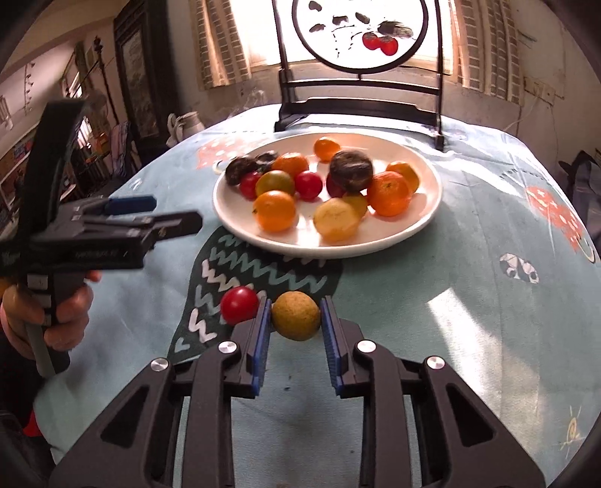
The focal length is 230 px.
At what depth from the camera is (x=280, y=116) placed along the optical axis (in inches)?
18.38

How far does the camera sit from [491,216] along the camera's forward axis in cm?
19.4

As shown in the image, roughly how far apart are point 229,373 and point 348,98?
1.739 feet

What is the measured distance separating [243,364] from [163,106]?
171.7 cm

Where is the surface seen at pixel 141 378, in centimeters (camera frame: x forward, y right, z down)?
(5.4, -5.2, 4.4)

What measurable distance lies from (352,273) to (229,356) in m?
0.128

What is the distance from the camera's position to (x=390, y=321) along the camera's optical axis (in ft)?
0.480

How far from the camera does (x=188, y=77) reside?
112.3cm

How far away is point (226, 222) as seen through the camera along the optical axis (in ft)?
0.638

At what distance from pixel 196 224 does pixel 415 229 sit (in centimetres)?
16.4

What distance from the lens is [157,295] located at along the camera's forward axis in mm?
191

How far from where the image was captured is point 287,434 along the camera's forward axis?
10.4cm

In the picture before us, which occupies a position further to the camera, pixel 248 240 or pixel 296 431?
pixel 248 240

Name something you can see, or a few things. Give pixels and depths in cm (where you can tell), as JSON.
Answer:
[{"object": "white oval plate", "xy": [420, 210]}, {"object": "small yellow fruit", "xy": [295, 315], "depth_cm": 11.0}, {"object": "red tomato", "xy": [239, 305], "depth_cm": 15.3}]

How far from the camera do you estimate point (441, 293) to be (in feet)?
0.495

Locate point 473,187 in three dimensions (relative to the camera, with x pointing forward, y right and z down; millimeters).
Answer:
(237, 236, -78)

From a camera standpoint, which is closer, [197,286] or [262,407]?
[262,407]
